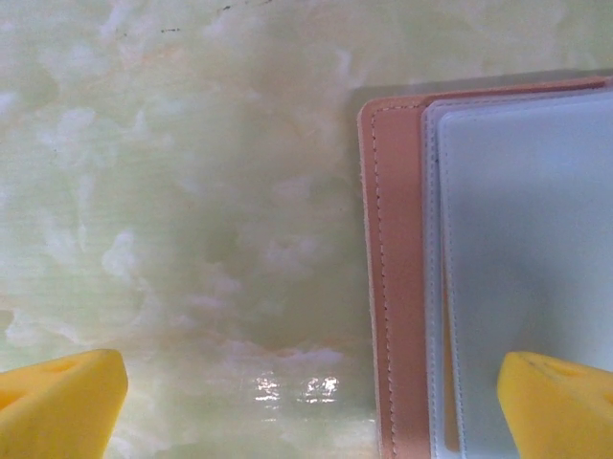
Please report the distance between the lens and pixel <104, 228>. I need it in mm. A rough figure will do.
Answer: 111 millimetres
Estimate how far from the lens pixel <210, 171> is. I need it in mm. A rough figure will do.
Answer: 107 millimetres
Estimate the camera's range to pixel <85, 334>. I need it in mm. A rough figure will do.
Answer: 115 millimetres
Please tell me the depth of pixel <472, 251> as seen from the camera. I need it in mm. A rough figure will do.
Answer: 95 millimetres
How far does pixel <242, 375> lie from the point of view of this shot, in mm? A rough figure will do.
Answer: 111 millimetres
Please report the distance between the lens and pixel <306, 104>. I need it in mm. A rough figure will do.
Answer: 102 millimetres
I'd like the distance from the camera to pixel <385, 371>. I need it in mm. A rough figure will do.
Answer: 106 millimetres
